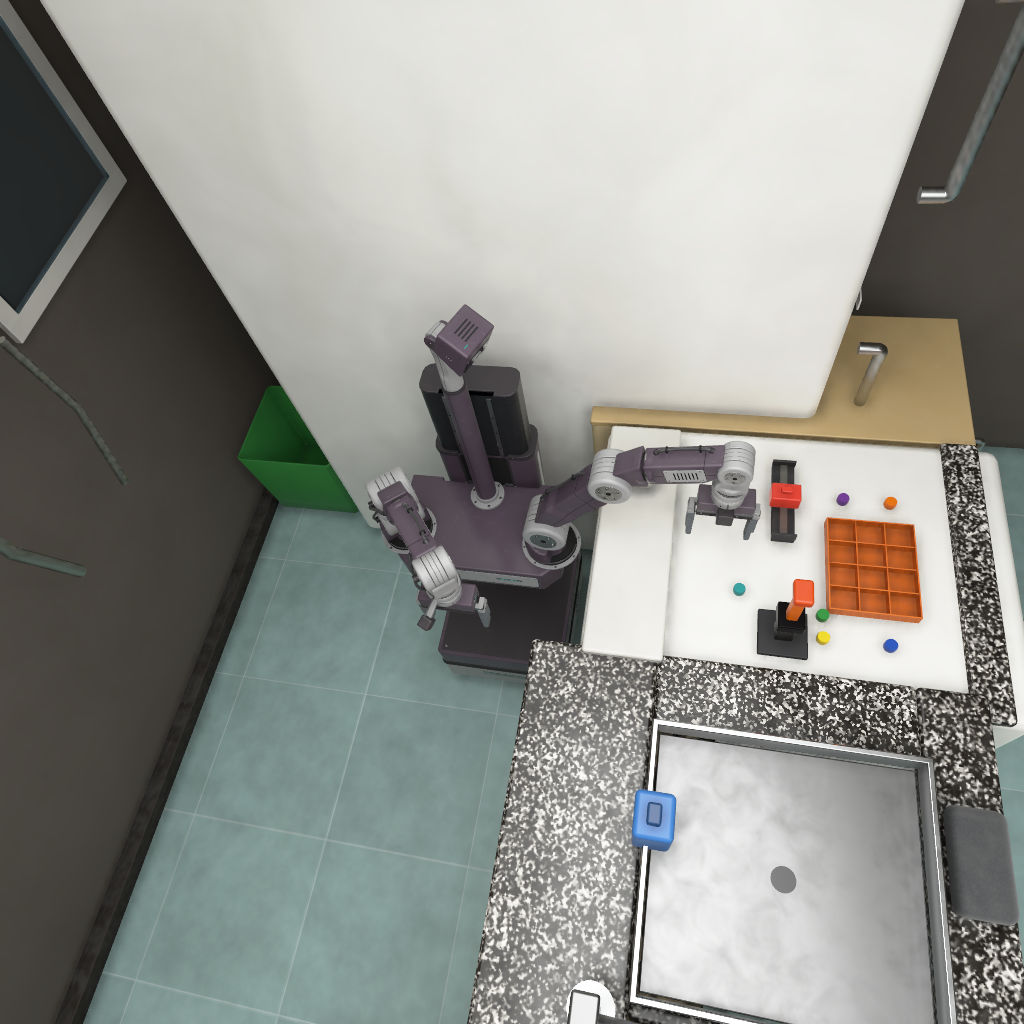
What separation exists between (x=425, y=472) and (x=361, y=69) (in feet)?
4.242

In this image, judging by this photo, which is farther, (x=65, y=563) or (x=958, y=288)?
(x=958, y=288)

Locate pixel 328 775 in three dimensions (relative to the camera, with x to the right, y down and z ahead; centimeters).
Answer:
(-59.5, 85.4, 239.3)

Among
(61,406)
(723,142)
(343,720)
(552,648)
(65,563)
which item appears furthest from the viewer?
(343,720)

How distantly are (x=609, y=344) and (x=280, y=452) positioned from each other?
1.651m

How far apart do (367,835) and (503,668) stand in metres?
0.661

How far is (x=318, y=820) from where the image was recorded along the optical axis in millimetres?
2327

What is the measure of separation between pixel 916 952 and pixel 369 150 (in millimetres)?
1698

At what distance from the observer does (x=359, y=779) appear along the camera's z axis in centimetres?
237.3

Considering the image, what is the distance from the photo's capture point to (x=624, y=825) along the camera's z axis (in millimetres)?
1395

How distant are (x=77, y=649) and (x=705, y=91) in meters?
2.040

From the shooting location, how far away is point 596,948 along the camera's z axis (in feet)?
4.274

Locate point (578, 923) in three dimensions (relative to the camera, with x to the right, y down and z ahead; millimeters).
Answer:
(119, 739, 1325)

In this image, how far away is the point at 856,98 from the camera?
1135 millimetres

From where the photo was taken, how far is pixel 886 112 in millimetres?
1145

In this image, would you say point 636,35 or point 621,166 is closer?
point 636,35

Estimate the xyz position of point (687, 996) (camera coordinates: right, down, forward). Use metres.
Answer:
(0.297, 0.820, 1.249)

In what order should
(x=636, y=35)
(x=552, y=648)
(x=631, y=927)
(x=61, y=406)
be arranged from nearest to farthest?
(x=636, y=35) < (x=631, y=927) < (x=552, y=648) < (x=61, y=406)

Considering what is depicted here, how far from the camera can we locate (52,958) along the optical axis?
2.061 m

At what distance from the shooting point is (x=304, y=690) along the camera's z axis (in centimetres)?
254.8

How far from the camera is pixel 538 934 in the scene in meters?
1.325

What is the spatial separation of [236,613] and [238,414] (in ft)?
2.403

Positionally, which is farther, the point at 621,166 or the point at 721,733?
the point at 721,733
